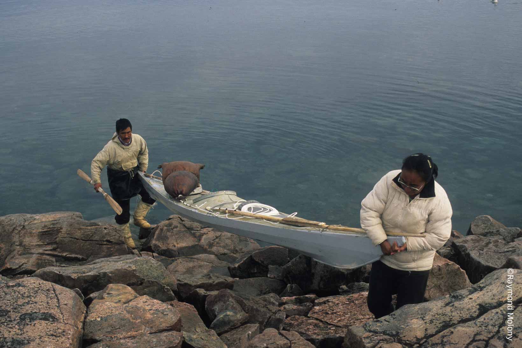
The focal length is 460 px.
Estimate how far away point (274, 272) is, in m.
7.89
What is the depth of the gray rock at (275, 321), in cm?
579.3
